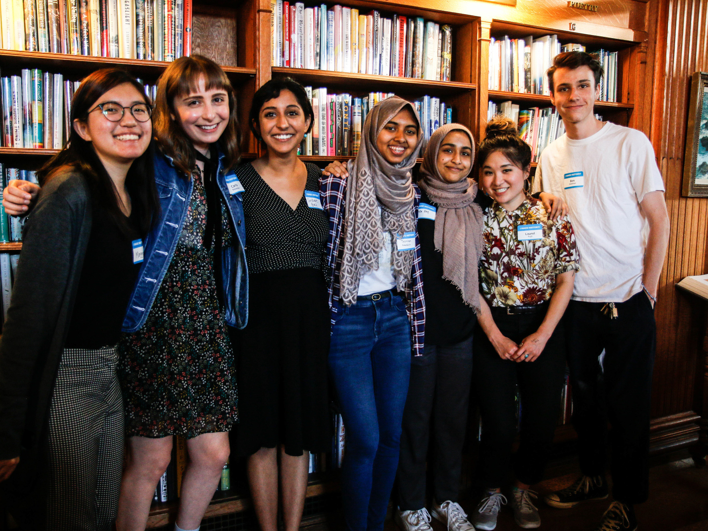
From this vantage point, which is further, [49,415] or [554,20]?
[554,20]

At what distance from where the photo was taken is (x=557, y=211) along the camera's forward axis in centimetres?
210

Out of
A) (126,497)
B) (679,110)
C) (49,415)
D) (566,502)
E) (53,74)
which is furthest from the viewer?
(679,110)

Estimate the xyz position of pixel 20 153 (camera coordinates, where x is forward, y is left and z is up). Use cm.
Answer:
(189, 131, 44)

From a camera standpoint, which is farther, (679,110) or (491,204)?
(679,110)

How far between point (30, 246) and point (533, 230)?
5.82 feet

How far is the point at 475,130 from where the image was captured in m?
2.52

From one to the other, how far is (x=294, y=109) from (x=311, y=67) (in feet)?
2.00

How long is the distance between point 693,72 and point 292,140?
2.60 m

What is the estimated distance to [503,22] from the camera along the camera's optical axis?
252 centimetres

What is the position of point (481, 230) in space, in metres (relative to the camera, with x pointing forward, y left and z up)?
(2.07, -0.55, 0.15)

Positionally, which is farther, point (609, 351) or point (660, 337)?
point (660, 337)

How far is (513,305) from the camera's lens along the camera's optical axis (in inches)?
82.1

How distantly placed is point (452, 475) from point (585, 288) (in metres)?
1.04

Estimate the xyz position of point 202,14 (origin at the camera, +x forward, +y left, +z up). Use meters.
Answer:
(2.34, 0.74, 1.22)

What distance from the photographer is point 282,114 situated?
1.78 metres

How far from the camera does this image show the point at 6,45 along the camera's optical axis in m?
1.87

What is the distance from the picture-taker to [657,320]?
2939mm

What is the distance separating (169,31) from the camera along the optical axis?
207 cm

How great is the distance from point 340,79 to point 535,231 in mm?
1173

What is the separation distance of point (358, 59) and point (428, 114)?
481mm

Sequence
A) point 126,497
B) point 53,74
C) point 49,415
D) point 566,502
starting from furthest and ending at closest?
point 566,502
point 53,74
point 126,497
point 49,415

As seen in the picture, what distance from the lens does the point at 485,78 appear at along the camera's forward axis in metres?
2.50
